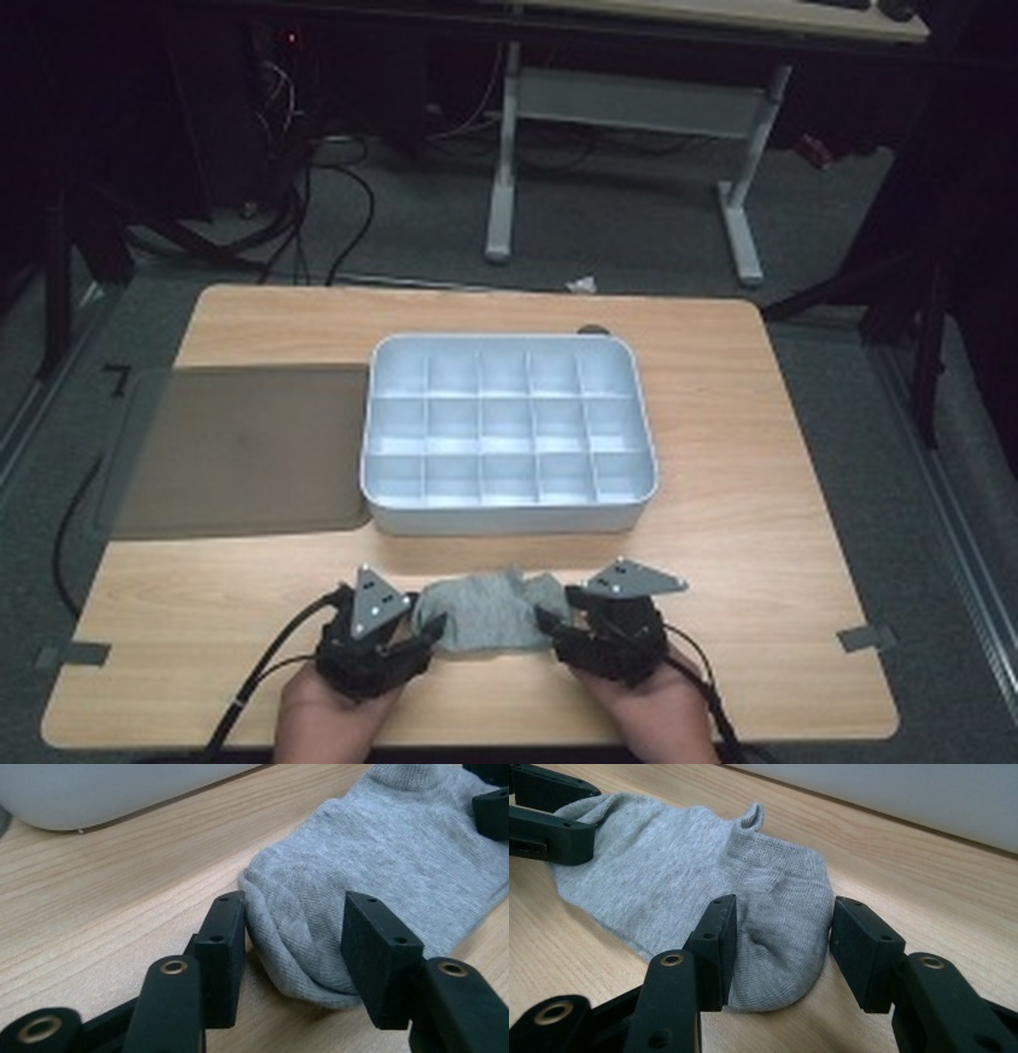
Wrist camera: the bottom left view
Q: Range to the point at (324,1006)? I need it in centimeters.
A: 9.8
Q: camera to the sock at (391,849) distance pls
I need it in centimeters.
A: 12.4
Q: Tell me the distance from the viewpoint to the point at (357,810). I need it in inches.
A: 5.2
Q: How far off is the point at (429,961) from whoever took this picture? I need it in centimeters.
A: 6.5
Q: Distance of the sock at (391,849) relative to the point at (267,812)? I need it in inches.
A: 2.4
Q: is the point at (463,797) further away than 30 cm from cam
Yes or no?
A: No.
